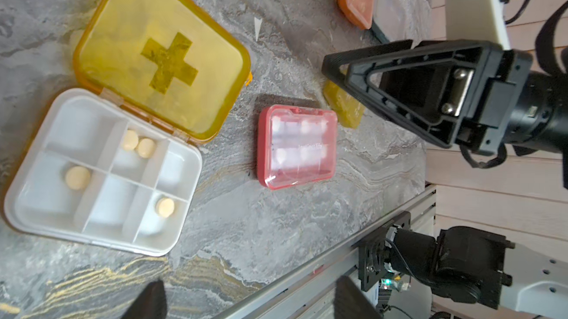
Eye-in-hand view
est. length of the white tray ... 9.1 centimeters
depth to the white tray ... 15.0 centimeters
